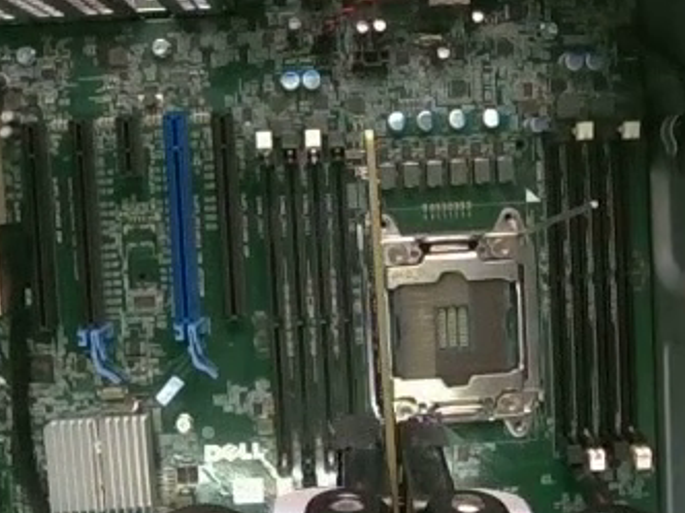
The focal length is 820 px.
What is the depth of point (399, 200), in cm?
35.9
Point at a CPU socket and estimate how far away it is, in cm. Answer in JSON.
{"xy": [461, 289], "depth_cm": 35.8}
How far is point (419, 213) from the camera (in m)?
0.360
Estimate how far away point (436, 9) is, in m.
0.357
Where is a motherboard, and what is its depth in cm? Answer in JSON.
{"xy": [176, 165], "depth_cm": 34.9}
